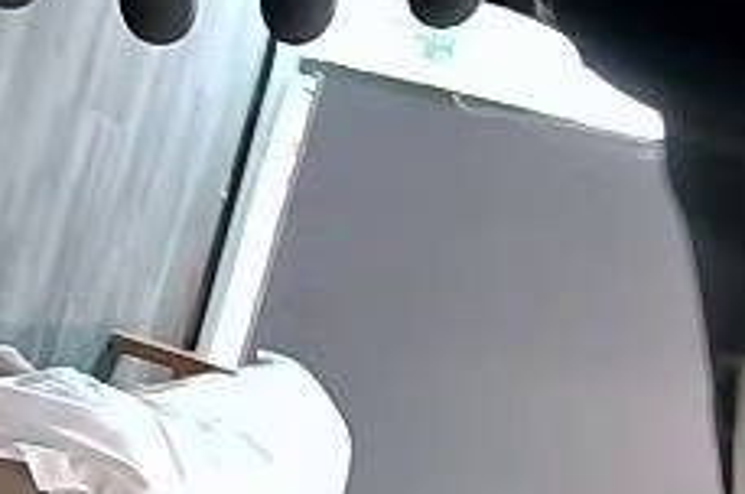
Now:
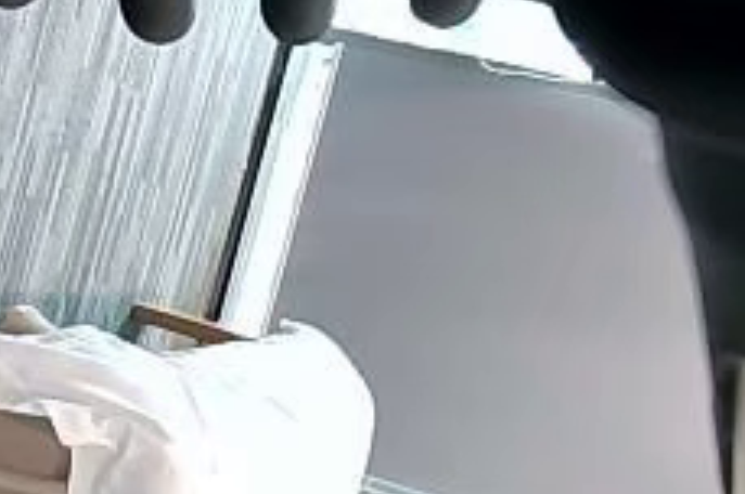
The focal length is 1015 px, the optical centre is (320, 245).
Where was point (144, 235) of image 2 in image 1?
[123, 266]
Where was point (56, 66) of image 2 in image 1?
[37, 101]
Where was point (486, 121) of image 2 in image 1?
[464, 154]
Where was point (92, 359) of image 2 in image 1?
[70, 401]
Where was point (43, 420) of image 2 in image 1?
[21, 465]
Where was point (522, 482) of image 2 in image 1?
out of view
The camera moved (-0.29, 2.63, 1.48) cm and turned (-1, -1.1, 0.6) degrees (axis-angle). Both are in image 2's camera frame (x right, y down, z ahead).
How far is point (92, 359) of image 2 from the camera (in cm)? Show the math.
Same point in image 1: (70, 401)
Lens distortion: small
With the camera's turn undone = (70, 401) rotated by (1, 1.1, -0.6) degrees = (93, 385)
Shift in y = 385 − 359 = 26 px
Pixels from centre = 385 − 245 = 140 px
Depth = (focal length × move down − pixels from centre × move ahead) ÷ shift = (1015 × 2.63 − 140 × 1.48) ÷ 26 = (2669.45 − 207.2) ÷ 26 = 2462.25 ÷ 26 = 94.7 cm
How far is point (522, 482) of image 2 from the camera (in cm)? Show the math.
Same point in image 1: out of view, so can't triangulate
Estimated depth ≈ 212.9 cm
